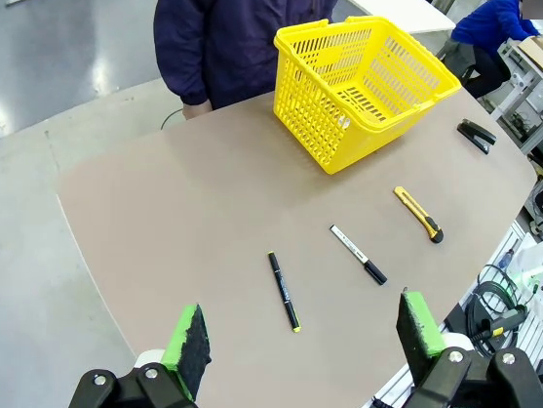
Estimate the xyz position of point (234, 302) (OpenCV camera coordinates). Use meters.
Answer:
(-0.056, 0.147, 0.516)

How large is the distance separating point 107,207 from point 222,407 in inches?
14.06

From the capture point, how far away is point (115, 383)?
0.305 feet

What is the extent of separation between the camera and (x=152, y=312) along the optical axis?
478 mm

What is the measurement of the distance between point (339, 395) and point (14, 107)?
6.806ft

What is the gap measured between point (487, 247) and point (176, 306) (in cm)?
67.0

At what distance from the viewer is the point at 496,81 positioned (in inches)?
90.10

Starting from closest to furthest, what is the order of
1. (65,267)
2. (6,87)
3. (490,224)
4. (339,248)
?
(339,248)
(490,224)
(65,267)
(6,87)

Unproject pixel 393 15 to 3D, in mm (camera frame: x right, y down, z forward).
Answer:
(487, -756, 1219)

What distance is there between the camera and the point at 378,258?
0.62m

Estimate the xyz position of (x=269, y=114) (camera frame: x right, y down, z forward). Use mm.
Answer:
(-4, -186, 721)

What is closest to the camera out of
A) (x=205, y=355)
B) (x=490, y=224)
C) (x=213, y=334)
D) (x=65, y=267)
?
(x=205, y=355)

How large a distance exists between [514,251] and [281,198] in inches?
31.67

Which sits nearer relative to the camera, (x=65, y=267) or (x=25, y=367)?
(x=25, y=367)

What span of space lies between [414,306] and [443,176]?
2.461ft

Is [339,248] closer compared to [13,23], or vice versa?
[339,248]

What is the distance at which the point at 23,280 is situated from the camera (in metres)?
1.18

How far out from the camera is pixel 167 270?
514mm

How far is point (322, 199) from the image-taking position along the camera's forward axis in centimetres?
64.8

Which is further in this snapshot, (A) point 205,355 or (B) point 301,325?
(B) point 301,325

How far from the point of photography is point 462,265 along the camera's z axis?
659 millimetres

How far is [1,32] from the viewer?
6.011ft

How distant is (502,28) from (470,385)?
272.4 centimetres
